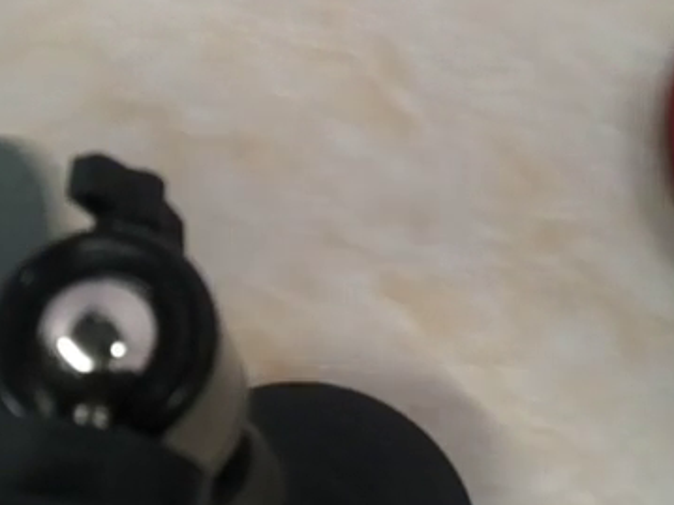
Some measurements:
Input: Find the depth of the spot at pixel 582,132.
Options: 0.38 m | 0.26 m | 0.81 m | 0.56 m
Output: 0.38 m
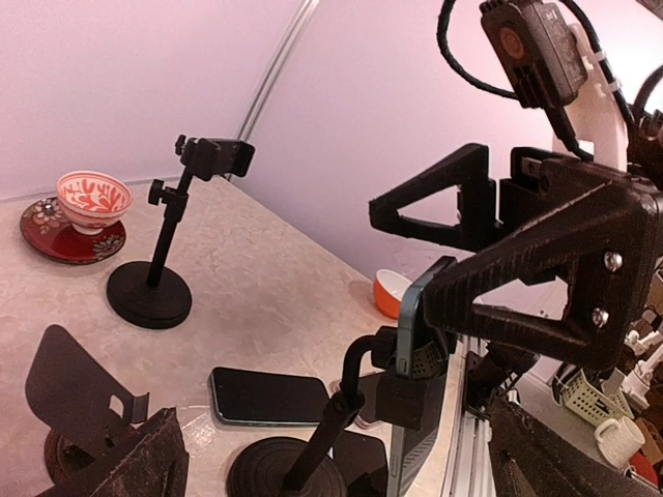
Input: Find the depth of the spot at pixel 33,290.
Options: 0.32 m | 0.91 m | 0.54 m
Output: 0.32 m
